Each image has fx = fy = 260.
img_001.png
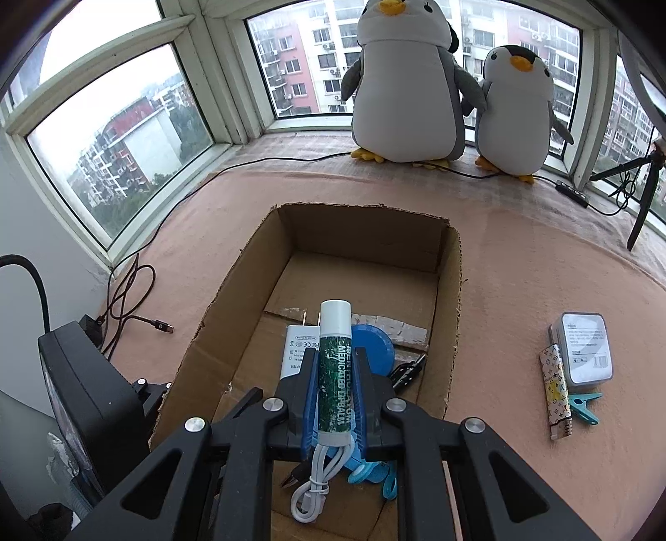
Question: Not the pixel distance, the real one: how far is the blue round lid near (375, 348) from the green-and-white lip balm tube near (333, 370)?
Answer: 83 millimetres.

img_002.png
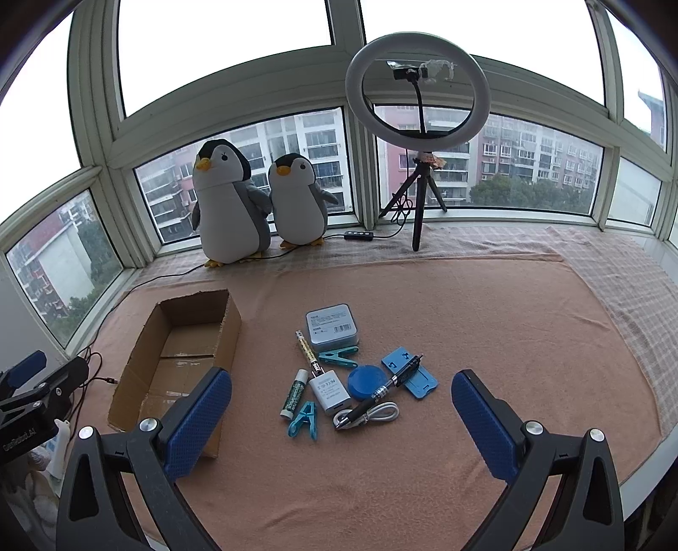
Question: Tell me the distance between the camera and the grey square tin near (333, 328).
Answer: 371 millimetres.

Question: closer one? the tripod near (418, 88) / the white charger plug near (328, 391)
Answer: The white charger plug.

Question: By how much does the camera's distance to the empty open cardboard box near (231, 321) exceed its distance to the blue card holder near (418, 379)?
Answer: 67 millimetres.

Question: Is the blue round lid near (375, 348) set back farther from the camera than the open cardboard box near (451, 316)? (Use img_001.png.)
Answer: Yep.

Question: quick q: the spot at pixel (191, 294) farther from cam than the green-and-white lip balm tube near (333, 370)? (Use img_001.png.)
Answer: Yep.

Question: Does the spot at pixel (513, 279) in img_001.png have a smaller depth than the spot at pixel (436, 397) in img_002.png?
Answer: Yep.

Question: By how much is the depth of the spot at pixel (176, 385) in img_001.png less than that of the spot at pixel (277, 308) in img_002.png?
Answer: 302 millimetres.

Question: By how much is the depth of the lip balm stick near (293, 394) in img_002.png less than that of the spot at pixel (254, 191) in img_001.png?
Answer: 70 millimetres.

